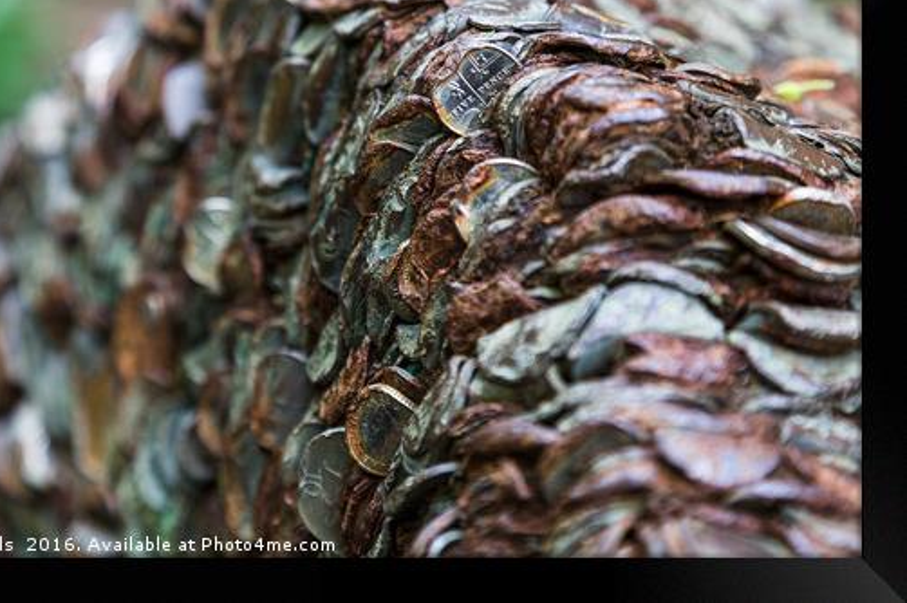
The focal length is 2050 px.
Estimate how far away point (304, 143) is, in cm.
45.3
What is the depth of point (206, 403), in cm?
47.2
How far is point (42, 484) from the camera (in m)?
0.54
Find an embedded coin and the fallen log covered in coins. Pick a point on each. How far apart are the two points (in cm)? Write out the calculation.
Embedded coin: at (324, 482), depth ≈ 42.3 cm
Fallen log covered in coins: at (398, 259), depth ≈ 41.1 cm
Gap in the image plane ≈ 4.9 cm
Depth gap = 42.3 - 41.1 = 1.2 cm
Distance = √(gap in the image plane² + depth gap²) = √(4.9² + 1.2²) = 5.0 cm
